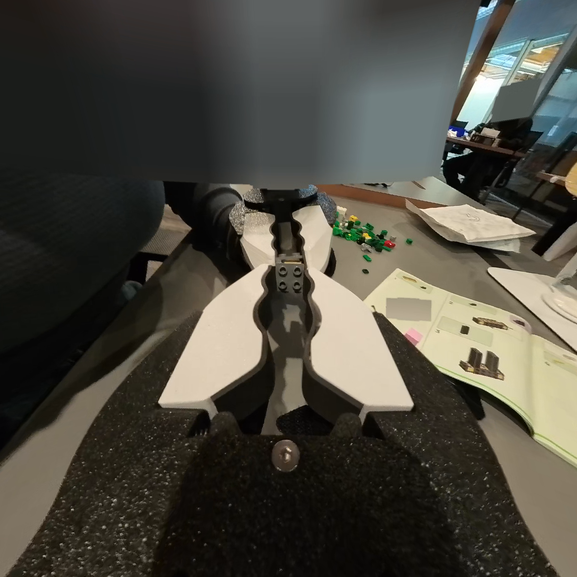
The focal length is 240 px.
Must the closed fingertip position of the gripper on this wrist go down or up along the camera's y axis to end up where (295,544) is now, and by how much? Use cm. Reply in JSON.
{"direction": "down", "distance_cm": 5.1}

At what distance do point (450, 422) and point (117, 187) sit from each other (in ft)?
0.78

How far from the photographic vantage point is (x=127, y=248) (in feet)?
0.69

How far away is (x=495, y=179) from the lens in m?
2.73

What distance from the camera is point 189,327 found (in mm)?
86

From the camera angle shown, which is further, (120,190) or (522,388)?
(522,388)

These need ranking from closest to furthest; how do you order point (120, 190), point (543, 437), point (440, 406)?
point (440, 406) → point (120, 190) → point (543, 437)

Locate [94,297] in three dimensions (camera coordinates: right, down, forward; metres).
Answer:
(-0.181, 0.008, 0.226)

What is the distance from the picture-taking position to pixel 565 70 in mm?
3589

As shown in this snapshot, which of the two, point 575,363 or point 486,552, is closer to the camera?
point 486,552

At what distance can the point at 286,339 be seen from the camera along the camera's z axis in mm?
252

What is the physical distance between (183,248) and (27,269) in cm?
22.5

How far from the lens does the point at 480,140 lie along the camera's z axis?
8.878 feet

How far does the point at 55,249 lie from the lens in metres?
0.14

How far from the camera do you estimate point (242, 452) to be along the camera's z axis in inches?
1.96

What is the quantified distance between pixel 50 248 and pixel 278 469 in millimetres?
177

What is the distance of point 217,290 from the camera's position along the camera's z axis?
292 mm

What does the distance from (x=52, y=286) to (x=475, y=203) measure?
3.279ft

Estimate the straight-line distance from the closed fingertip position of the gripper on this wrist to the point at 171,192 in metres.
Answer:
0.30

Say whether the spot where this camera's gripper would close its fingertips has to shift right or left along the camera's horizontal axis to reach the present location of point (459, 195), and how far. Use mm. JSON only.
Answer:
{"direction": "right", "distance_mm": 584}

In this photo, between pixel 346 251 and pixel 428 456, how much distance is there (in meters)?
0.40

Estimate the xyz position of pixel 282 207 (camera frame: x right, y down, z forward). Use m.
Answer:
(-0.005, -0.075, 0.223)

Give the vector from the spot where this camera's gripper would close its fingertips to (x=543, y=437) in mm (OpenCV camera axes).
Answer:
(222, 139, 67)

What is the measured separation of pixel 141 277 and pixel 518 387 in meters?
0.57

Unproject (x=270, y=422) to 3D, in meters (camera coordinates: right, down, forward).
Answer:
(-0.014, 0.103, 0.186)

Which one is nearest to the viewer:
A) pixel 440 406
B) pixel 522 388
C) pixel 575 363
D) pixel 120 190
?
pixel 440 406
